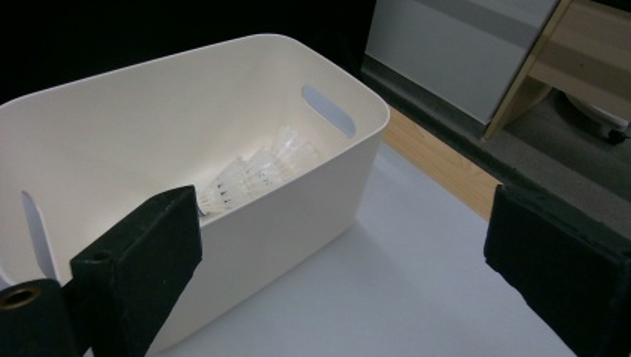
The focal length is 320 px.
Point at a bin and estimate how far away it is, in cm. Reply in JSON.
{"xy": [328, 179], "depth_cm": 22.9}
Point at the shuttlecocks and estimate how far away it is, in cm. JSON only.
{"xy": [256, 173], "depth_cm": 32.8}
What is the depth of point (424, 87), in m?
1.506
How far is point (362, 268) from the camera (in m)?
0.322
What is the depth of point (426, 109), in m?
1.493
